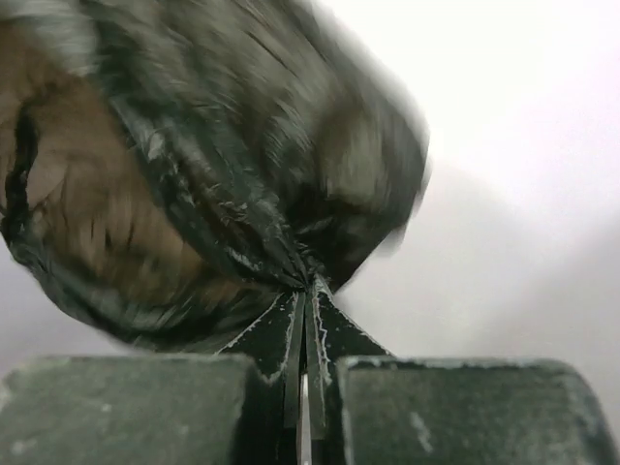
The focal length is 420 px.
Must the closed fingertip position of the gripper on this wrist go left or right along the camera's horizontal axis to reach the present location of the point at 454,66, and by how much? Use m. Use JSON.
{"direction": "right", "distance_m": 0.212}

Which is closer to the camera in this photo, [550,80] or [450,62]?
[550,80]

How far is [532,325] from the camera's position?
625 millimetres

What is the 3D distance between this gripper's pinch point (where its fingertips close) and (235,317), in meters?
0.03

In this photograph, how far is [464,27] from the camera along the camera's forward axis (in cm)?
59.6

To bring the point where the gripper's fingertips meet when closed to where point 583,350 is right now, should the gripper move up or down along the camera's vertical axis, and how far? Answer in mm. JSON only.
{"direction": "down", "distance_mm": 152}

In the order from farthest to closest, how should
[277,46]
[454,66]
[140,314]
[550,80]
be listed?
[454,66] → [550,80] → [140,314] → [277,46]

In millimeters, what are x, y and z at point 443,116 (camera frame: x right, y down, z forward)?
(197, -172, 620)

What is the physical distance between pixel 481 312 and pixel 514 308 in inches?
1.94

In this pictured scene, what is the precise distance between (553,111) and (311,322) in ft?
1.92

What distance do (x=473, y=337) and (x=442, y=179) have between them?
26.3cm

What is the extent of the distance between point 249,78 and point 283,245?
56 millimetres

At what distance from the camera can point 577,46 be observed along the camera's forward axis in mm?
528

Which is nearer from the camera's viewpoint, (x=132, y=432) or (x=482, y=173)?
(x=132, y=432)

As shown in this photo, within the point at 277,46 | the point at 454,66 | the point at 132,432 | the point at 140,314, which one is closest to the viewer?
the point at 132,432

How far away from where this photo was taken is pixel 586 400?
0.104 feet

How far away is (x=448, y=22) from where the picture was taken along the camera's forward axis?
0.61m

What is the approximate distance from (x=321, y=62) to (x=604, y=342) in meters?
0.64

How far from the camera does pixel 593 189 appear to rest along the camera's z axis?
1.776 ft

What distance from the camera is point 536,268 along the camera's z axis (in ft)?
1.98

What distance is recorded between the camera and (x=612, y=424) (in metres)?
0.60

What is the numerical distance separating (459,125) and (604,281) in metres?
0.29

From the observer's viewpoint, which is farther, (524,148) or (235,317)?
(524,148)

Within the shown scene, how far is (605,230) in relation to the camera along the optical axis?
21.43 inches

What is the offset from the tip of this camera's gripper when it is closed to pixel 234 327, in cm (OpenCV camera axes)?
(-2.6, 1.8, 0.5)

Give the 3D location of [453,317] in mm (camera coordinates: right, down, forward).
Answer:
(237, 140, 688)

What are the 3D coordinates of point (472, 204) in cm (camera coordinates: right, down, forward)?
(24.4, -4.2, 62.8)
